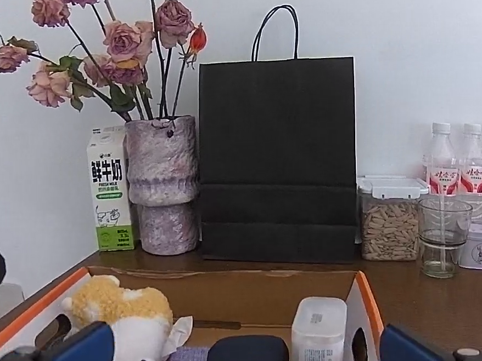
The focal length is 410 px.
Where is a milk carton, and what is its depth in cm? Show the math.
Pixel: (108, 183)
Edge pixels: (104, 128), (116, 250)
Size in pixels = √((116 - 104)² + (250 - 128)²) = 123 px
Real size ≈ 23.0 cm
Depth = focal length · real size / size in pixels = 410 · 23.0 / 123 = 76.7 cm
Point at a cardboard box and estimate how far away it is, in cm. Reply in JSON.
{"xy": [224, 304], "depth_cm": 46.1}
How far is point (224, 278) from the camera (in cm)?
45.1
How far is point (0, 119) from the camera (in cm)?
83.7
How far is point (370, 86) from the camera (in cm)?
66.3
